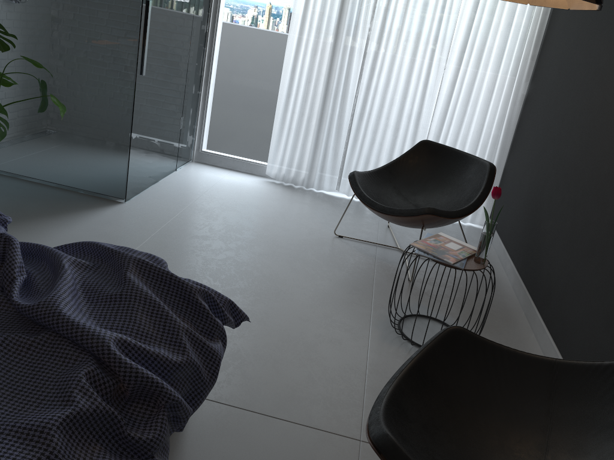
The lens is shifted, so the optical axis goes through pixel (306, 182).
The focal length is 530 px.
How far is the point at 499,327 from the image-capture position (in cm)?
276

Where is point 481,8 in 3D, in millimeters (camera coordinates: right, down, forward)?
(1265, -1270, 3845)

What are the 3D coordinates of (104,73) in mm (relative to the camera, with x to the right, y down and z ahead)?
(-1232, -667, 3225)

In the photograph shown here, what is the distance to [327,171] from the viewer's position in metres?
4.35

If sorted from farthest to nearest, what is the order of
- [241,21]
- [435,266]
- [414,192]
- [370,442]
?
[241,21] > [414,192] > [435,266] > [370,442]

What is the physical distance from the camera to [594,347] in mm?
2123

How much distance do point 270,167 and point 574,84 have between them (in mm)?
2348

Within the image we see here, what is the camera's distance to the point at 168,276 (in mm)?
1412

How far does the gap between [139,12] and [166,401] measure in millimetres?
2541

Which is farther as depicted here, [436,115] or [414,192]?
[436,115]

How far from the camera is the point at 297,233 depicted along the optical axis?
346 cm

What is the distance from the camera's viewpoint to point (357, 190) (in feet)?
10.8

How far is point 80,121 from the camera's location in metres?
3.33

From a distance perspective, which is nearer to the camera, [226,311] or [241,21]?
[226,311]

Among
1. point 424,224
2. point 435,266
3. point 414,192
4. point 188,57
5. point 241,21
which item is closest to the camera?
point 424,224

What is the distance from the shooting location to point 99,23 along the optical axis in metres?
3.15

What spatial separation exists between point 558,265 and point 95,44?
287cm

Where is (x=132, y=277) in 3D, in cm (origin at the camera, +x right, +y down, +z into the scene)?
(-45, 24, 135)

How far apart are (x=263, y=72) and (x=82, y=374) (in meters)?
3.53

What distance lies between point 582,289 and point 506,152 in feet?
6.23

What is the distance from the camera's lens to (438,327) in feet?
8.67

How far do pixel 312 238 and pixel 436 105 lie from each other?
4.90 ft
